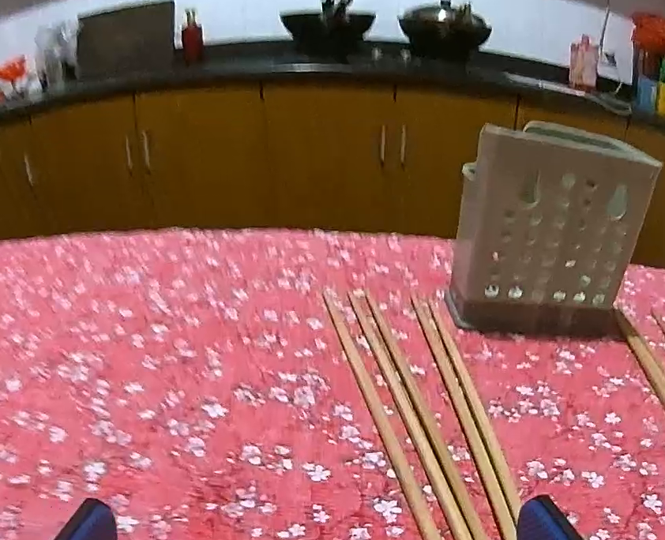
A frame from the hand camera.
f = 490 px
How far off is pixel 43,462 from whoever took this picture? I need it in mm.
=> 207 mm
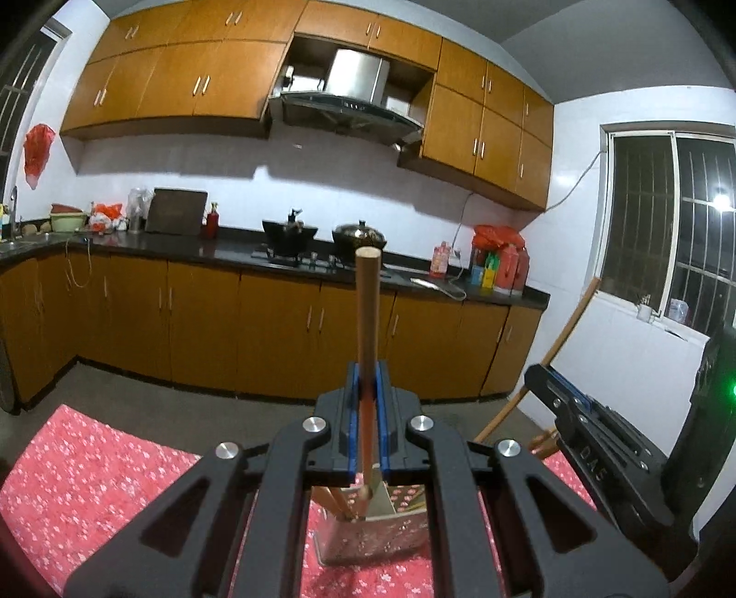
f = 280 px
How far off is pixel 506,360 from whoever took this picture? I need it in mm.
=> 1763 mm
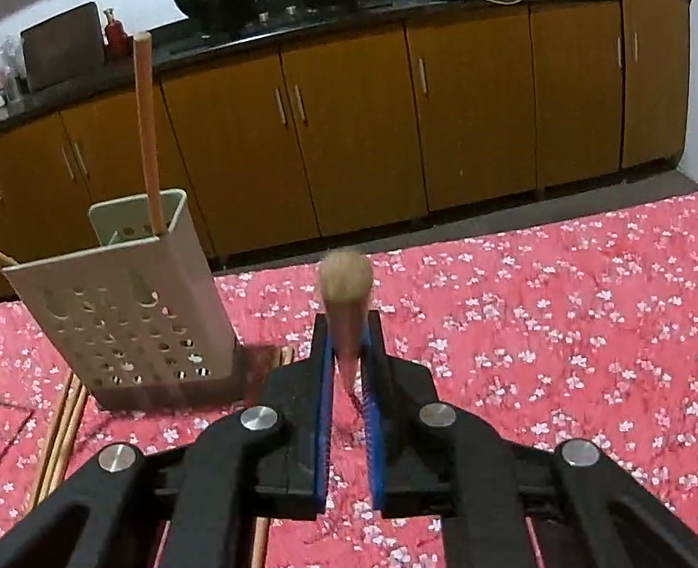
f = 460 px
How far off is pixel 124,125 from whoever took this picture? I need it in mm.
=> 1262 mm
